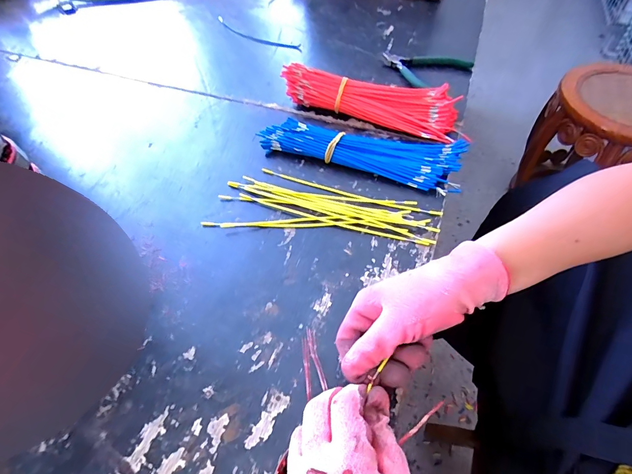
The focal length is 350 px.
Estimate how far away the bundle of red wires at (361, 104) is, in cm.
50.9
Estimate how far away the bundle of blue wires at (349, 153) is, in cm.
46.5
